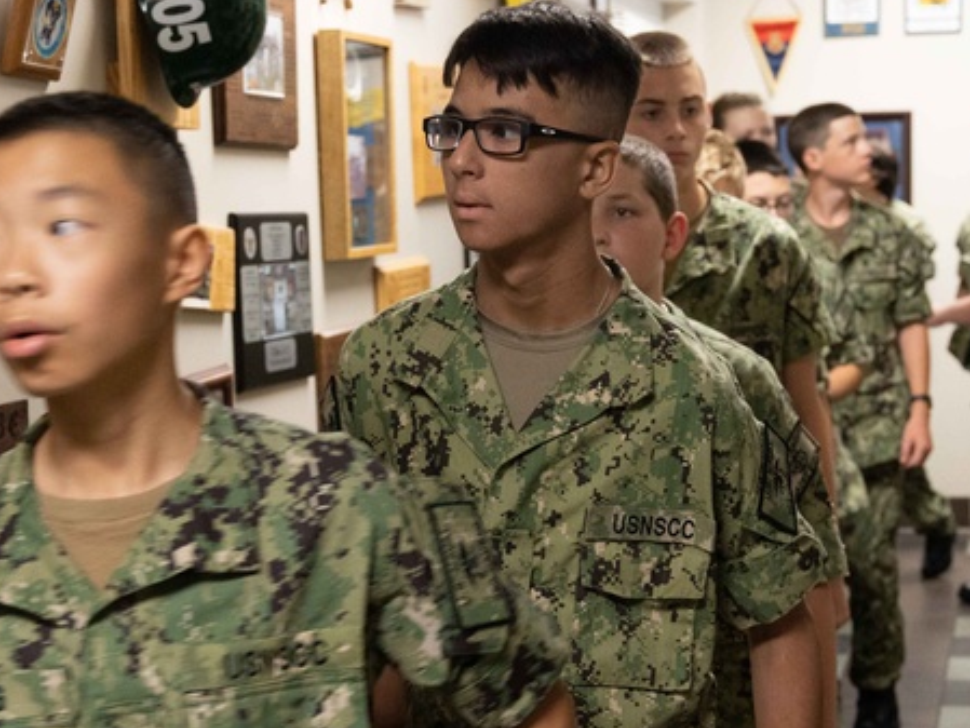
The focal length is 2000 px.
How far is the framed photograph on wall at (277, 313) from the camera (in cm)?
349.4
